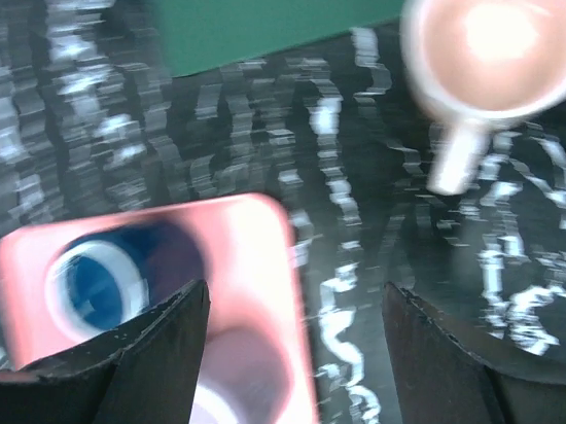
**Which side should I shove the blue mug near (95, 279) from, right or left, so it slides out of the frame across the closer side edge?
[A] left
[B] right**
[B]

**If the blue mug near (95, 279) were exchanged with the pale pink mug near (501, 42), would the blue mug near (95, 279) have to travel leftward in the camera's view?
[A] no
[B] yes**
[A]

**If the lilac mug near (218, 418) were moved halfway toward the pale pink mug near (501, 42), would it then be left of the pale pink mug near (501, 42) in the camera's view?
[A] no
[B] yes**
[B]

